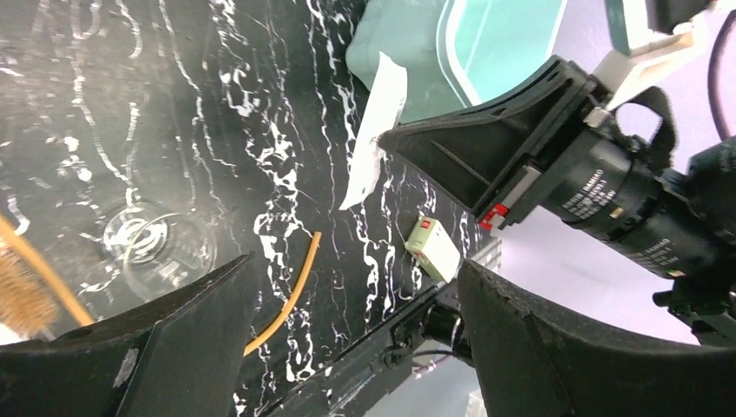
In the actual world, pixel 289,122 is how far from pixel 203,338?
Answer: Around 30 centimetres.
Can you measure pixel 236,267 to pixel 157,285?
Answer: Around 22 centimetres, point to point.
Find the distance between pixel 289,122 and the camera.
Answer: Roughly 37 centimetres.
